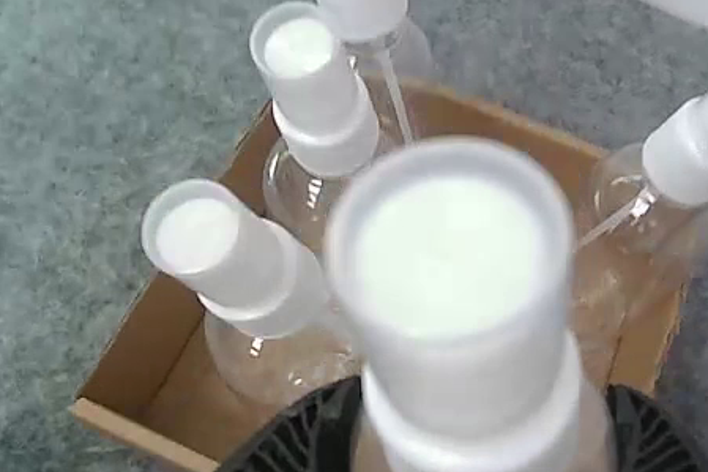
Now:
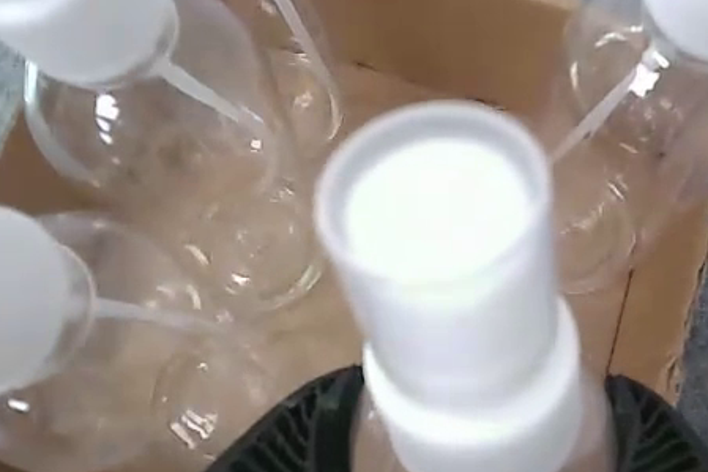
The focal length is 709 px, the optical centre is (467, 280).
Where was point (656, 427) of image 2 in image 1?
on the gripper
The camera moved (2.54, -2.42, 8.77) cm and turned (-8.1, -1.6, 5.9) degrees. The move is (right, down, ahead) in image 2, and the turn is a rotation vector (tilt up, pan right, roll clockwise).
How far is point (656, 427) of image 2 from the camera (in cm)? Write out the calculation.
In image 1: it moves with the camera, so can't triangulate
Depth by eye: about 11.7 cm
